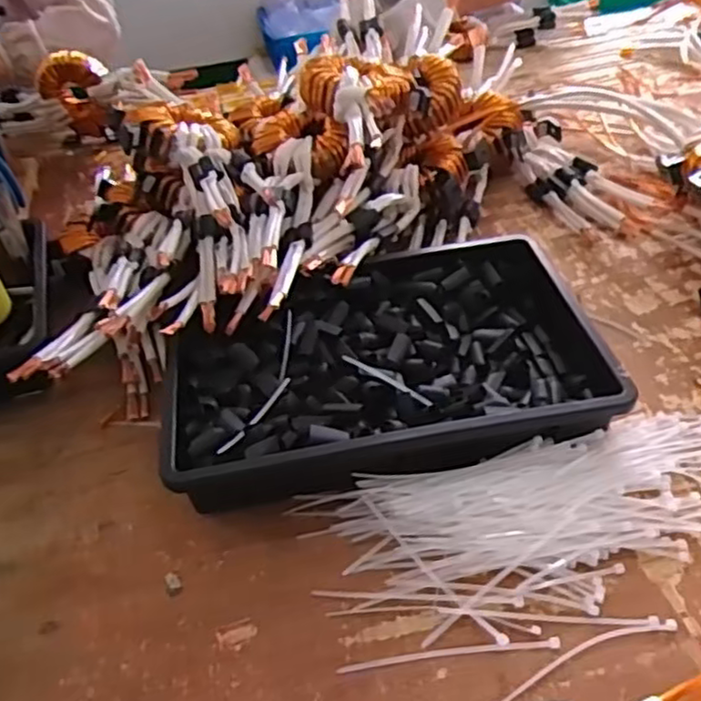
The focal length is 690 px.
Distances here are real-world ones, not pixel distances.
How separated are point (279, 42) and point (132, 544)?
94.97 inches

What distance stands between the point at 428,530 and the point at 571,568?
0.105 m

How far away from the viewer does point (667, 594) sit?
0.481m

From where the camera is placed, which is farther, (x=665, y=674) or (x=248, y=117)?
(x=248, y=117)

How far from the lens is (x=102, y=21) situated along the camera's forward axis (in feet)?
3.610

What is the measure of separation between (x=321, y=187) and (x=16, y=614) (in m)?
0.486

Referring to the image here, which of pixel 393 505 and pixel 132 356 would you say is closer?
pixel 393 505

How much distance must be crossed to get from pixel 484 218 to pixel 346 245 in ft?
0.730

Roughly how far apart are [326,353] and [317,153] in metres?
0.246

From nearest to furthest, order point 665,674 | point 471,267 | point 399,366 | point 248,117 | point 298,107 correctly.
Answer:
point 665,674 < point 399,366 < point 471,267 < point 298,107 < point 248,117

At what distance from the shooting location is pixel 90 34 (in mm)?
1086

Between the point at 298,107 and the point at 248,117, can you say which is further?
the point at 248,117

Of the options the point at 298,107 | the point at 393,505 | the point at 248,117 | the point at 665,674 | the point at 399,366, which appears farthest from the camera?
the point at 248,117

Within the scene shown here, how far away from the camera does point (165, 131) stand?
0.726 m

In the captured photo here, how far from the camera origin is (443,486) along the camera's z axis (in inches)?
20.59

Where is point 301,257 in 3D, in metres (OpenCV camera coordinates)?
(-0.046, -0.088, 0.652)

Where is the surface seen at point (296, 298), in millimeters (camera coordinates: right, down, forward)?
(-50, -49, 643)

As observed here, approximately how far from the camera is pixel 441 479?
534 mm

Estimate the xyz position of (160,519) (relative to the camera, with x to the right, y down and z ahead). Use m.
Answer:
(-0.150, 0.133, 0.551)

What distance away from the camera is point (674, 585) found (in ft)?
1.593

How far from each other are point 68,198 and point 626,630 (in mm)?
848

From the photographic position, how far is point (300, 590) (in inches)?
20.01

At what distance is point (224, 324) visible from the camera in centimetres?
62.5
